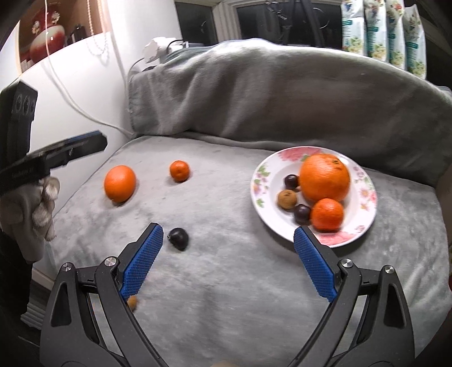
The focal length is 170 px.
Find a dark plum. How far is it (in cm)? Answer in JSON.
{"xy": [178, 238], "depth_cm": 19.7}
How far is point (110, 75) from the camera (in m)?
0.363
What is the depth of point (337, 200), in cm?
18.4
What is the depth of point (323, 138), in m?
0.274
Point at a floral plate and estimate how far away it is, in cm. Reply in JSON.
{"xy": [264, 194], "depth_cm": 22.2}
